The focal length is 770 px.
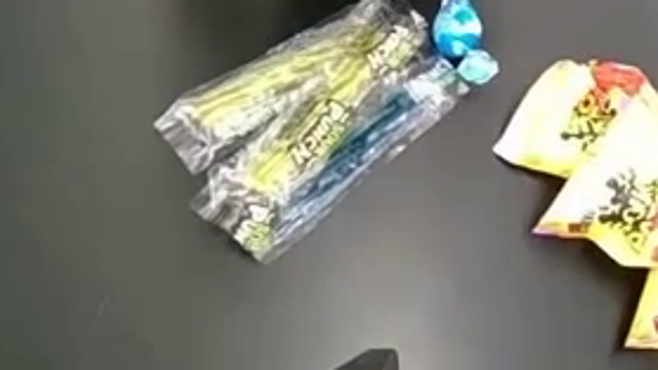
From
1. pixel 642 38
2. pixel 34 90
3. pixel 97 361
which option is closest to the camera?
pixel 97 361

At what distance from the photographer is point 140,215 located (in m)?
0.27

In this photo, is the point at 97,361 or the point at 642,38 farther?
the point at 642,38

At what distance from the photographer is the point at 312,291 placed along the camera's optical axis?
0.27m

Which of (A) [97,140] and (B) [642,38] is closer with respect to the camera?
(A) [97,140]

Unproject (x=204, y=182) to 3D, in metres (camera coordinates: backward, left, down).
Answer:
(-0.283, 0.041, 0.000)

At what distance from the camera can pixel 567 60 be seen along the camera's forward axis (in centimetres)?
34.5

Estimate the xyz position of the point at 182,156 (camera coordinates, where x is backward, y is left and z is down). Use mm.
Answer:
(-286, 49, -9)

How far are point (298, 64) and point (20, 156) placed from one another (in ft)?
0.33

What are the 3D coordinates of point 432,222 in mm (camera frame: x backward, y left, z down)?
(-295, -41, 15)

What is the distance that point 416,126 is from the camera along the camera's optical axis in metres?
0.31

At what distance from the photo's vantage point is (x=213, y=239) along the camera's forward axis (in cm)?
27.5

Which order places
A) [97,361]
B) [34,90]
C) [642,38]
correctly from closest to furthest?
[97,361] < [34,90] < [642,38]

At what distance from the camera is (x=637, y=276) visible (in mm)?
303

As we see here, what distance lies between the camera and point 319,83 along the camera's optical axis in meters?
0.30

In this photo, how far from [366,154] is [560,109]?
85mm

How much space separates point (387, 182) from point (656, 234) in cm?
10.8

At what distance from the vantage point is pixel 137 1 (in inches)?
12.20

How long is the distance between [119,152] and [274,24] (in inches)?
3.15

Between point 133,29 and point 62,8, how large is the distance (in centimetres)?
2.4

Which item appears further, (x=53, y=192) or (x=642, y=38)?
(x=642, y=38)

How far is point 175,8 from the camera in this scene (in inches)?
12.27

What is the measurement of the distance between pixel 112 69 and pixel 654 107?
0.700ft
